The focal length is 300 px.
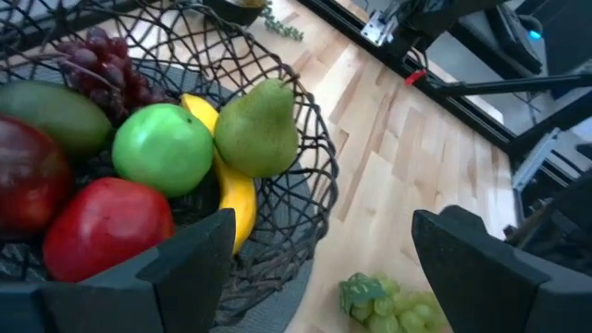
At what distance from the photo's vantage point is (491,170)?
0.621m

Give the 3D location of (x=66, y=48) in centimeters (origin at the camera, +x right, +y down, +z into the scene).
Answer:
(-20.2, -10.5, 25.7)

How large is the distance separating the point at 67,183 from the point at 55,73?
6.23 inches

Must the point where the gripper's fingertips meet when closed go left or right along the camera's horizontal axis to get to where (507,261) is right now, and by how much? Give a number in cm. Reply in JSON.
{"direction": "right", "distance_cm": 3.7}

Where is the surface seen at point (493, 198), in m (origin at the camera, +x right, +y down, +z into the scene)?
(0.372, 0.055, 0.567)

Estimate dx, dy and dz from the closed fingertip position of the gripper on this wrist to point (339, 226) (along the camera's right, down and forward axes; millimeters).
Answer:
(42, 52, 270)

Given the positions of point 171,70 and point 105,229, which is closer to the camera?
point 105,229

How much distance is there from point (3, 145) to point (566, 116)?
844mm

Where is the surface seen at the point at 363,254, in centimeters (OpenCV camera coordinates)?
(8.0, 10.6, 37.1)

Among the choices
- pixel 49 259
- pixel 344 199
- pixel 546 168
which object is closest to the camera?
pixel 49 259

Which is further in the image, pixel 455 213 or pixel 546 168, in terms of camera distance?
pixel 546 168

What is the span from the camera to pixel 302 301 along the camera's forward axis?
0.309m

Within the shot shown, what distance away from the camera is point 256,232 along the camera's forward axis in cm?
32.3

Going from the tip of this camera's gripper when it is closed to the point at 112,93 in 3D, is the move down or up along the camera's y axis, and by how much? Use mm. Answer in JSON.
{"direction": "up", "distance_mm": 86}

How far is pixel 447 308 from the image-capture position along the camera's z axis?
0.087 m

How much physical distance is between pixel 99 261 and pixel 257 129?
14.7 cm

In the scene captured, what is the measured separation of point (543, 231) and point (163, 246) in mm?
345

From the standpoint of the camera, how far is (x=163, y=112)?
24.8 centimetres

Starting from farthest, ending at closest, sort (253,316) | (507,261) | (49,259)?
(253,316) → (49,259) → (507,261)

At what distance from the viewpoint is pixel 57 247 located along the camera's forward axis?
18.8 centimetres

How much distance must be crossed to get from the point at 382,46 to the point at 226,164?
1.722 ft

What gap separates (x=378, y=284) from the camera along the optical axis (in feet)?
0.971

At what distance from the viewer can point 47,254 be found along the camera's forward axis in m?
0.191

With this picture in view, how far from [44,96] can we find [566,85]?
0.801 metres

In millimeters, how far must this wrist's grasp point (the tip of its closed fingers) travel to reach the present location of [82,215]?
172

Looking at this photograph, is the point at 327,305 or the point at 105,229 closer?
the point at 105,229

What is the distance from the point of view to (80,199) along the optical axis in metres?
0.200
